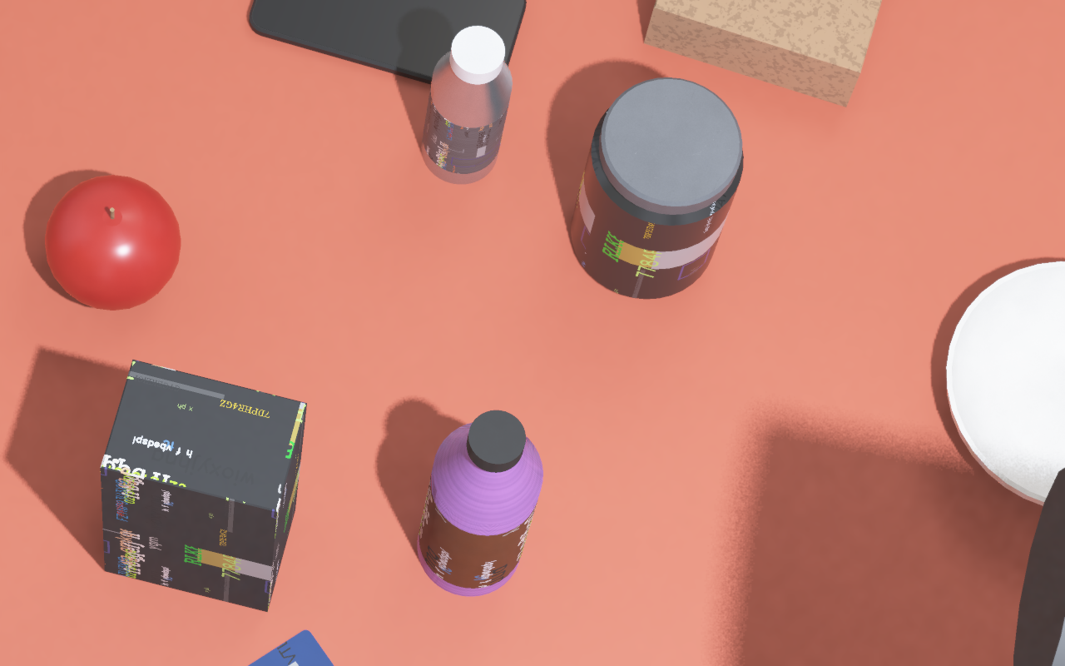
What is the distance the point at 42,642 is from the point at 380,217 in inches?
12.68

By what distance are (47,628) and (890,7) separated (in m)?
0.64

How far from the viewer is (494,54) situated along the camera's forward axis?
1958mm

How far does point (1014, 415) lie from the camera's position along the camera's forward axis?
204.4cm

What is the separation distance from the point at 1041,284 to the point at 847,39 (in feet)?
0.61

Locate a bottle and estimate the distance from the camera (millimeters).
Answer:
[479,504], 1850 millimeters

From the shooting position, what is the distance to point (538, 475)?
186.6 cm

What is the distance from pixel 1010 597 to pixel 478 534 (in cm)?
33.2

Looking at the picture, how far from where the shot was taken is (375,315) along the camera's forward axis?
2032mm

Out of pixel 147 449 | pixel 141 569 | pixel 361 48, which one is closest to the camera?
pixel 147 449

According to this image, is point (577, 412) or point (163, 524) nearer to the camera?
point (163, 524)

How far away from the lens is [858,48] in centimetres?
207.5

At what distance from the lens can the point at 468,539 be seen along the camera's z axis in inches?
74.18

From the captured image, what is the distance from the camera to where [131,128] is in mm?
2062

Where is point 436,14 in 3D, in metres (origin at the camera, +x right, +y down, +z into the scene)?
(-0.058, -0.190, 2.101)

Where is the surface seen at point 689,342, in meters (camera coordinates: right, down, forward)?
(0.091, 0.006, 2.045)

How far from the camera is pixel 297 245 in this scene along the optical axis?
2044mm

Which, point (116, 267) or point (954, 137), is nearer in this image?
point (116, 267)
